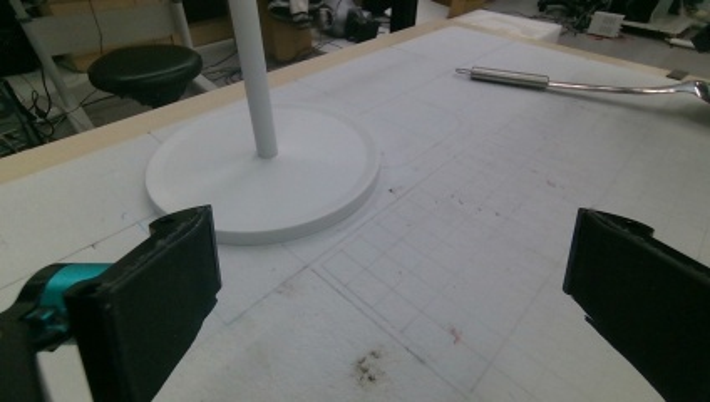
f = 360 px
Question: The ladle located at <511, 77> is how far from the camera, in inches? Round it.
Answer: 19 in or so.

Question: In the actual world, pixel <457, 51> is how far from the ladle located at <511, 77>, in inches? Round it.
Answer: The distance is about 6 in.

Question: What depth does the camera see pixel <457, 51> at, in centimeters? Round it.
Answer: It's 60 cm away.

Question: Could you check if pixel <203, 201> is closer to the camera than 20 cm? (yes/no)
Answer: No

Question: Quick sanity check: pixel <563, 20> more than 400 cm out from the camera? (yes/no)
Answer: No

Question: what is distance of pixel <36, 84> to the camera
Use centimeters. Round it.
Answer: It's about 190 cm away.

